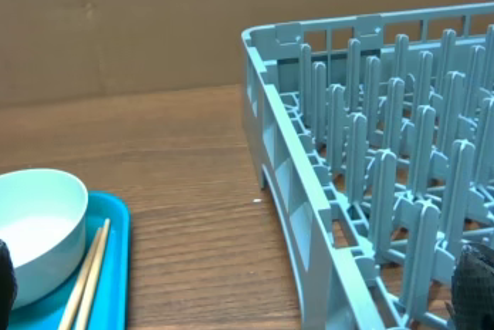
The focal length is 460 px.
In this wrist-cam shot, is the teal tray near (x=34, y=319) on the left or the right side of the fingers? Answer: Left, judging by the image.
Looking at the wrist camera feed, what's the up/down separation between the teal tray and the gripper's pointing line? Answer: 7.5in down in the wrist view.
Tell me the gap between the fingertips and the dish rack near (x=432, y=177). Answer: It's 13.6in.
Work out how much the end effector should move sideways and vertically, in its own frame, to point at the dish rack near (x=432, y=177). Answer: Move the gripper 6.7in right and 6.0in down.
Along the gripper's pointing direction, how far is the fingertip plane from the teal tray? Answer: Around 5.7in to go.
